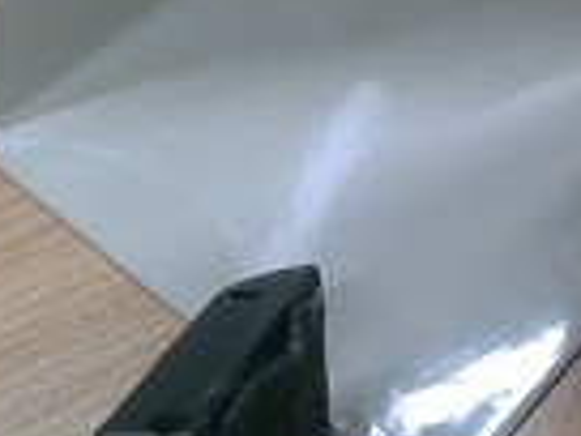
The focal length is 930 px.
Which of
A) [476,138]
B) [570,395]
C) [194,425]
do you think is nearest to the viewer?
[194,425]

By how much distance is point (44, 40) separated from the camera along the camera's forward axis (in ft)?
0.471

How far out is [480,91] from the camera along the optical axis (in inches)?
5.19

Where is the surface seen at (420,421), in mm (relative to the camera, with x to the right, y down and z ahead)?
(15, 23, 105)

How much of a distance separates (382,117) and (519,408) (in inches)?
1.88

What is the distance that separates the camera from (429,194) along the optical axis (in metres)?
0.123

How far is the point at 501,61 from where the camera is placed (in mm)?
134

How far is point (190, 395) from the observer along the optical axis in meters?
0.070

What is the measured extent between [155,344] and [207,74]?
0.142 ft

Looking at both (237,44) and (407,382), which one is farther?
(237,44)

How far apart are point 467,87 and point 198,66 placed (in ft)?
0.130

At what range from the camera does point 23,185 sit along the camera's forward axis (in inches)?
5.36

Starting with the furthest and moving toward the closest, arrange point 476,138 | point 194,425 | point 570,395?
point 476,138, point 570,395, point 194,425

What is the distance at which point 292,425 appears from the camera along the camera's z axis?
8.2 cm

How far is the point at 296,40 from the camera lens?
0.143m

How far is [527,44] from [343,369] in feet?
0.189

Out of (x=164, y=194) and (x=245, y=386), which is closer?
(x=245, y=386)

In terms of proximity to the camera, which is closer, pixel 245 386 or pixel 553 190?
pixel 245 386

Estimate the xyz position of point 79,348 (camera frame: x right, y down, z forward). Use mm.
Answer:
(-25, 16, 120)

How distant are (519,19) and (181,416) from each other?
0.093 m

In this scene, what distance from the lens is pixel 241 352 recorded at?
0.250 ft

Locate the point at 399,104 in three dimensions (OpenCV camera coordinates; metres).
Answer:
(0.016, -0.016, 0.133)
